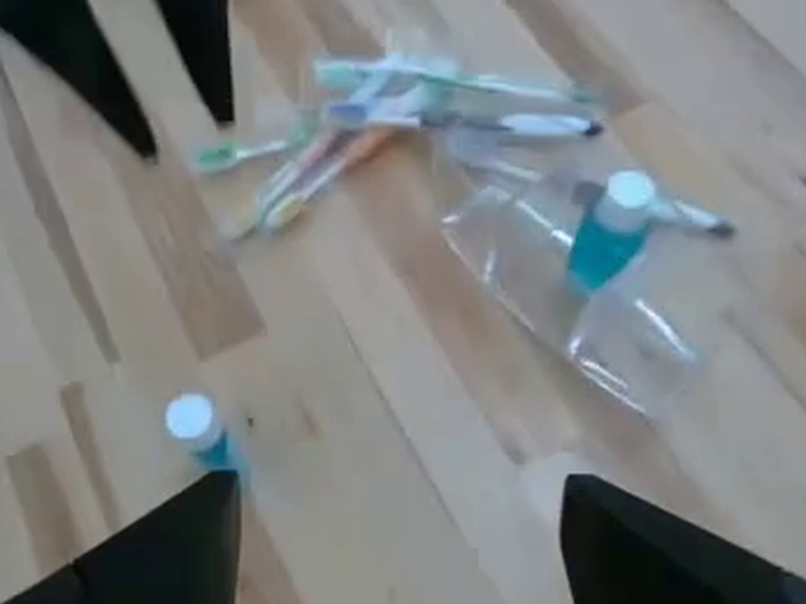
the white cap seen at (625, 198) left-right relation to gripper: Right
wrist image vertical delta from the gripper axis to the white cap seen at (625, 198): 0.7 centimeters up
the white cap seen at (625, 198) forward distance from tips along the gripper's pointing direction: 27.9 centimeters
